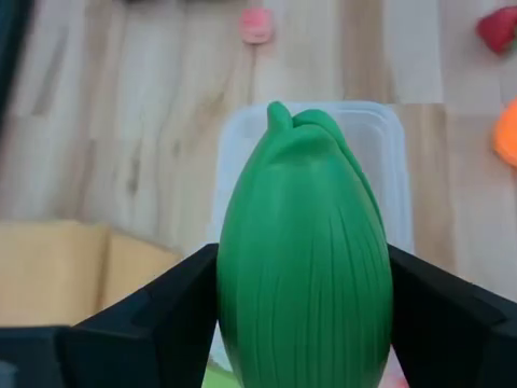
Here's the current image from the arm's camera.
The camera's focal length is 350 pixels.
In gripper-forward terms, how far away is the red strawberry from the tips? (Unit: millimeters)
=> 192mm
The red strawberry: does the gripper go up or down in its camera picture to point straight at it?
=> up
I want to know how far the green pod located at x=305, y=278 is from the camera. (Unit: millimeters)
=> 71mm
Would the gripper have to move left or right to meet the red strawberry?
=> right
